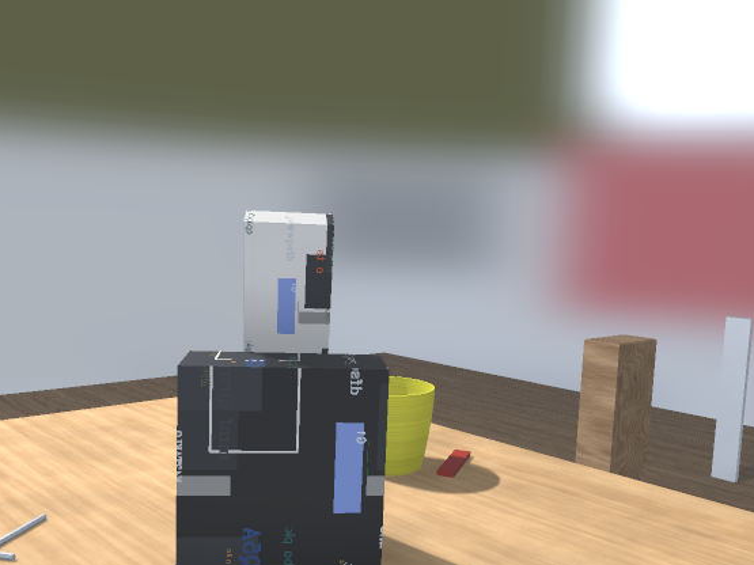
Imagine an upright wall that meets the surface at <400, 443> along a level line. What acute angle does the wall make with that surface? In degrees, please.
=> 8 deg.
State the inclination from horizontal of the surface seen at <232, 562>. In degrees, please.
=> 90 deg.
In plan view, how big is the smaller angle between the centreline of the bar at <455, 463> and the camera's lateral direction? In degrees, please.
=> 71 deg.
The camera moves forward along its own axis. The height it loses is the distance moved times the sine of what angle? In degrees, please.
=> 4 deg.
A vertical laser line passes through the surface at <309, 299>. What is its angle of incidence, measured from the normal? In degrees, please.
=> 75 deg.
